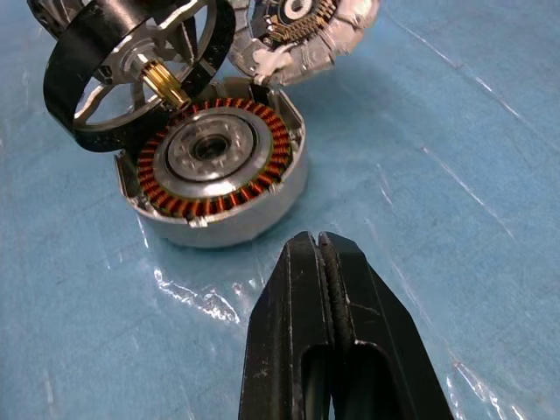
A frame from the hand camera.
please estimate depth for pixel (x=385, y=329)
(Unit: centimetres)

Roughly 6.3 centimetres

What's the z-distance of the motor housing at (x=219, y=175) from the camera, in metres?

Roughly 0.162 metres

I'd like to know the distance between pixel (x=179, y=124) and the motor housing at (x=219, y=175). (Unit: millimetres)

Roughly 43 millimetres

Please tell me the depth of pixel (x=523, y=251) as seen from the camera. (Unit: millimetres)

Roughly 156 millimetres

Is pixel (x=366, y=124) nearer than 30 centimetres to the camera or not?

Yes

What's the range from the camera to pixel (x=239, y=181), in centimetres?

Roughly 15.9 centimetres

